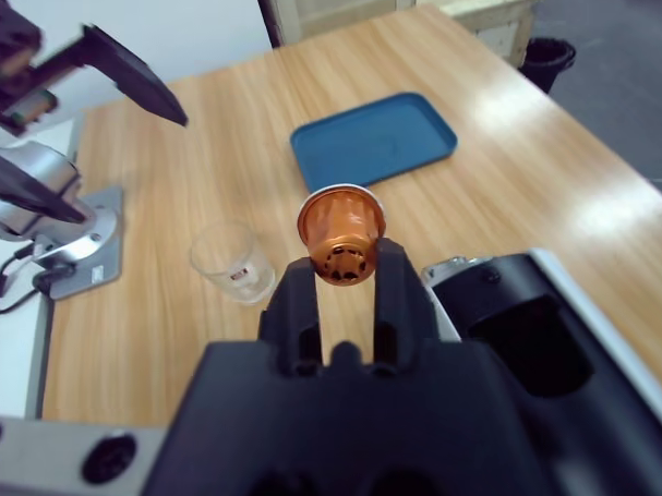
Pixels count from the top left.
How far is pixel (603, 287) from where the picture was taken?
339mm
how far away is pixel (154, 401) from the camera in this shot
351mm
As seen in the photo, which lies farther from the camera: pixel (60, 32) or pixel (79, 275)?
pixel (60, 32)
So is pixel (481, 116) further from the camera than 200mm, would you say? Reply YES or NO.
YES
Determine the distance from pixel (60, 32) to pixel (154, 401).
707mm
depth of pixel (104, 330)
411mm
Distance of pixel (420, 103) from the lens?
544mm
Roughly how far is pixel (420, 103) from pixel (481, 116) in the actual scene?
99mm
